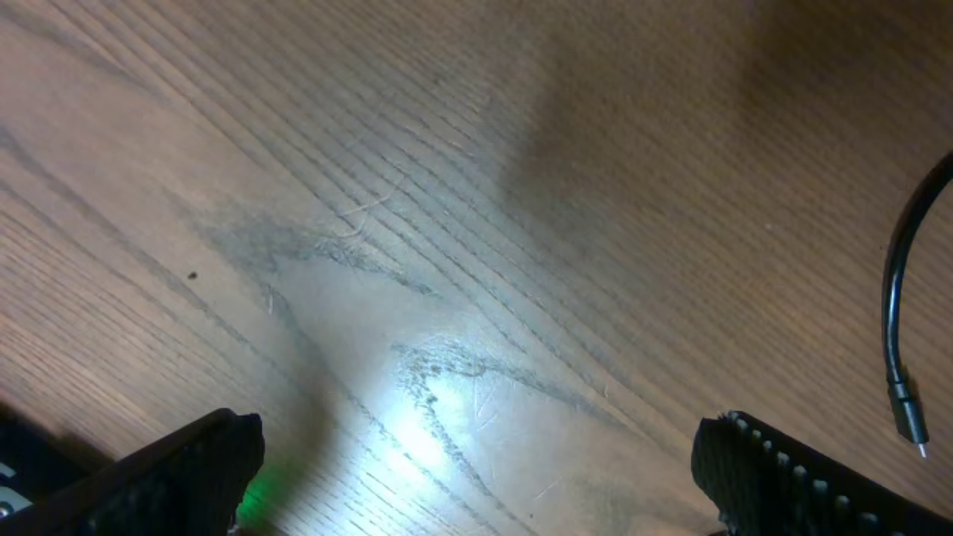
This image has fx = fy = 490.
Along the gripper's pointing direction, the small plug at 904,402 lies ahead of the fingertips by 7 cm.
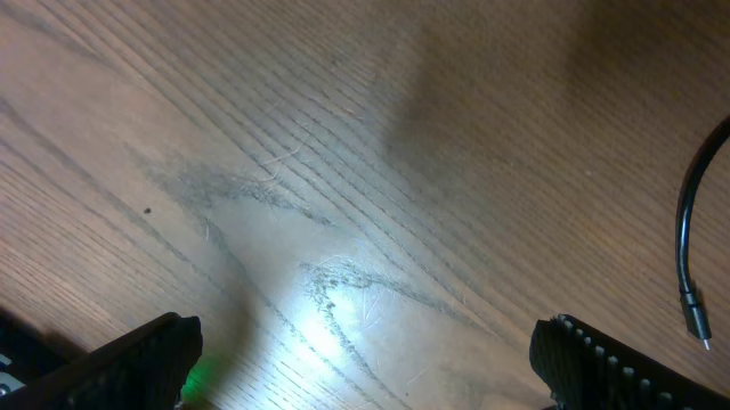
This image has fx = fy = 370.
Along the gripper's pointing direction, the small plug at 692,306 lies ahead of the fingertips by 7 cm.
